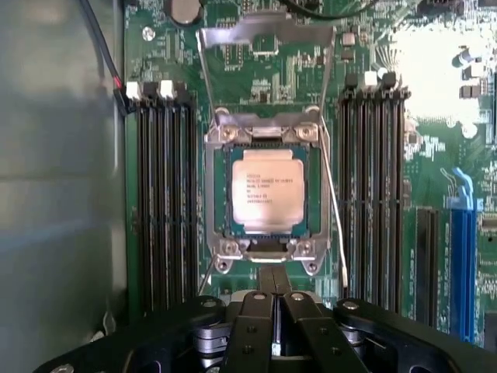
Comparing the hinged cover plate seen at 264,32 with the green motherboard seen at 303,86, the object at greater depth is the green motherboard.
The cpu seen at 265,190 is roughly 4.4 cm across.
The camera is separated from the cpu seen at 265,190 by 18.3 cm.
